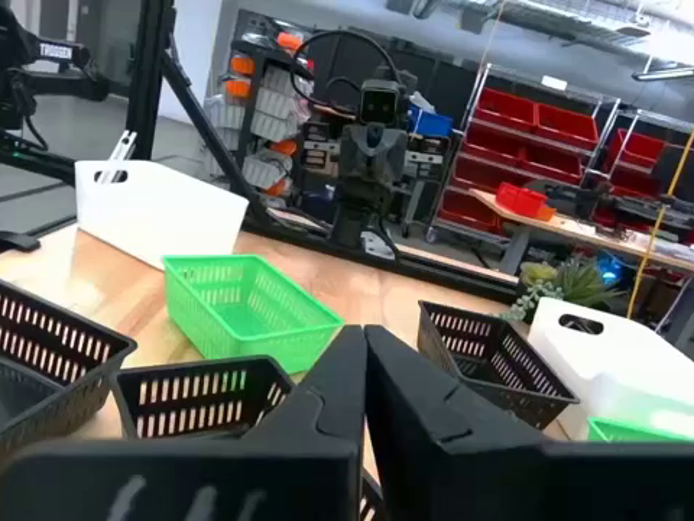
Would you say point (680, 115) lies more than 10 m from where the camera is?
no
Would you say point (409, 280) lies more than 0.4 m from where the camera is?
yes
Would you say point (260, 284) lies more than 0.3 m from where the camera is?
yes
Would you say point (25, 258) lies more than 0.3 m from where the camera is?
yes
Would you say point (667, 36) lies more than 2 m from where the camera is?
yes
Would you say point (636, 178) lies more than 7 m from where the camera is?
no
What's the z-distance of point (579, 145) from the camera? Use m.
3.78 m
